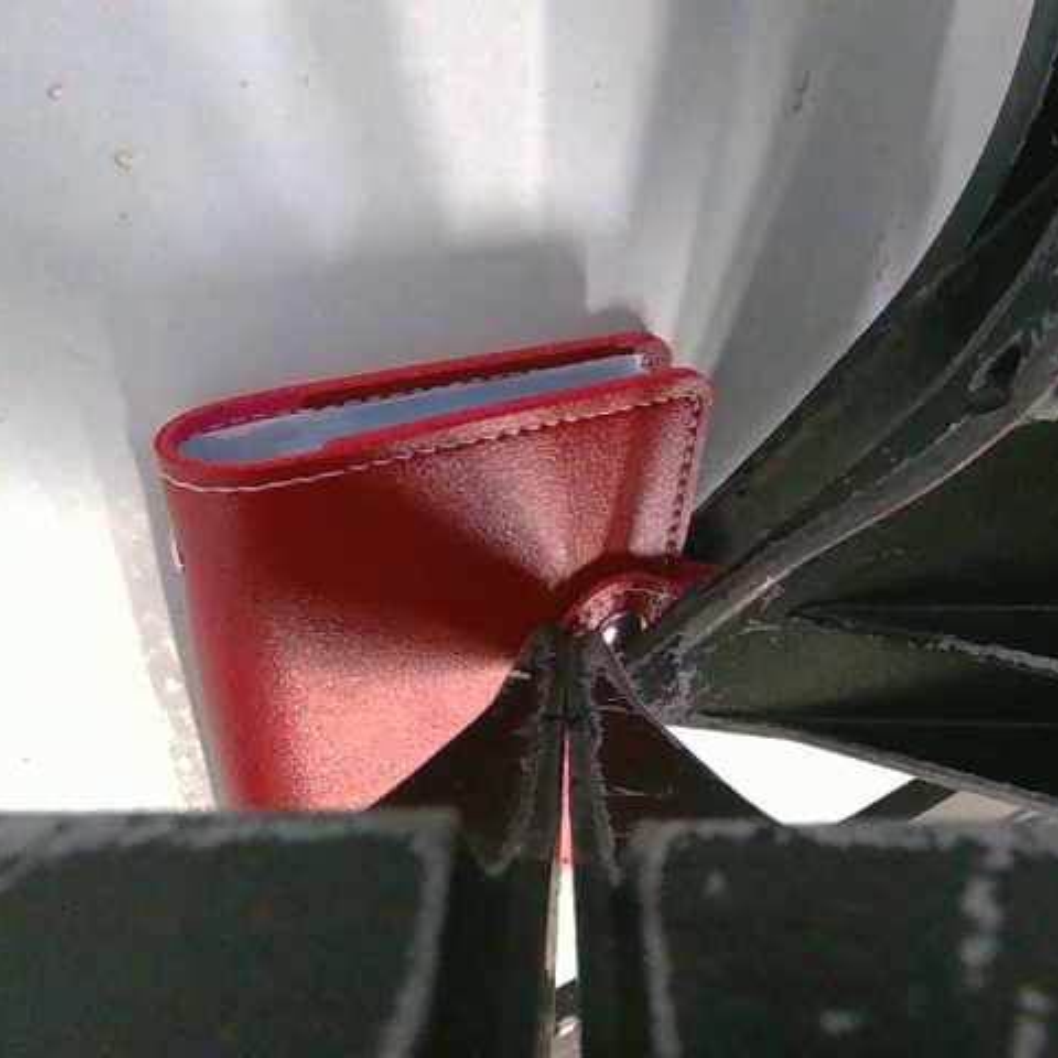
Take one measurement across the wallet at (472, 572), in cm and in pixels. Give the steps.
Actual span ≈ 7.7 cm
Opposite edges: (190, 621), (683, 536)
Span in pixels = √((683 − 190)² + (621 − 536)²) = 500 px
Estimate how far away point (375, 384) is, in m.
0.126
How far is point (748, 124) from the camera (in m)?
0.138
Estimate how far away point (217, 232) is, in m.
0.108
